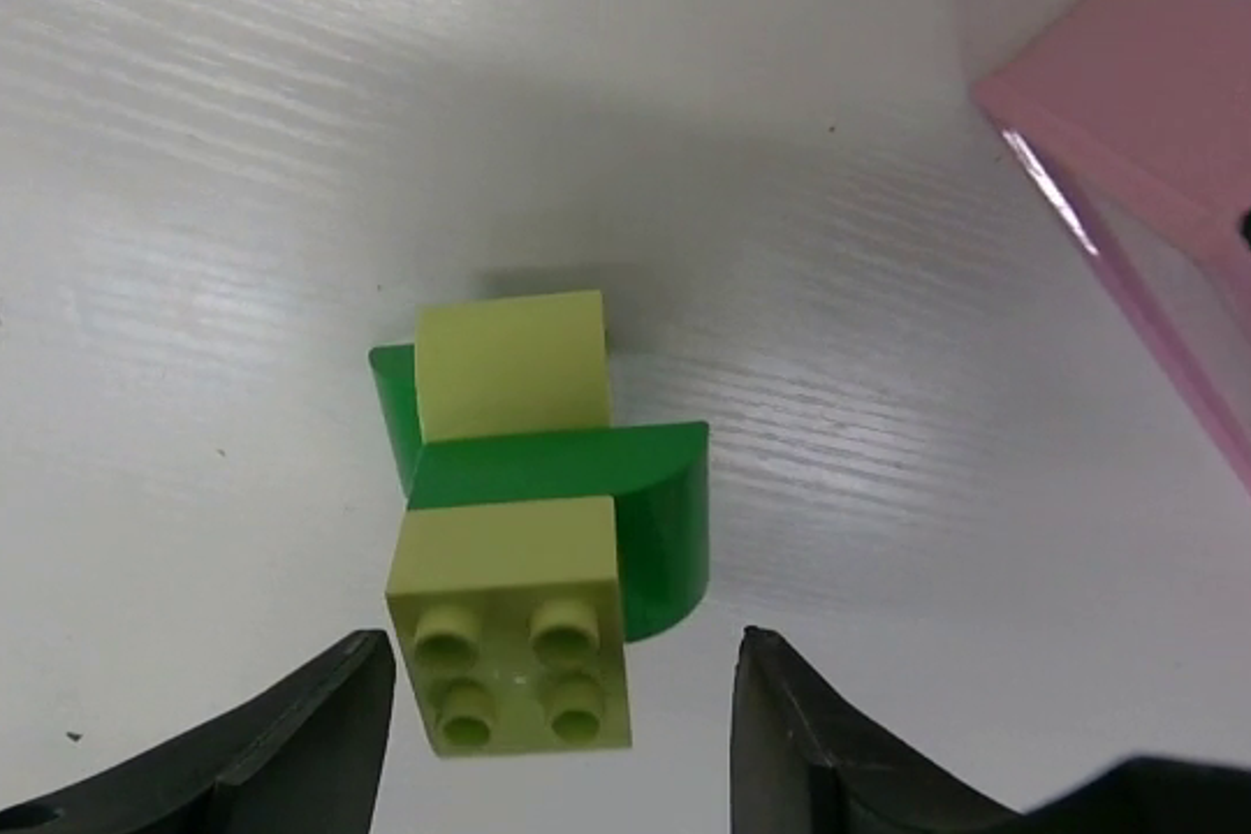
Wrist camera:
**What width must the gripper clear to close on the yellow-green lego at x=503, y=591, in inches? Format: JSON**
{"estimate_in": 1.2}

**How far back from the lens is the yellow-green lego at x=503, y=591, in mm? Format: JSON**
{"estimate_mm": 119}

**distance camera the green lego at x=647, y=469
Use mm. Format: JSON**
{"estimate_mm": 135}

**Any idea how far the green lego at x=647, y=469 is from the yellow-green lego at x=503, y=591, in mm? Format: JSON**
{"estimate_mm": 31}

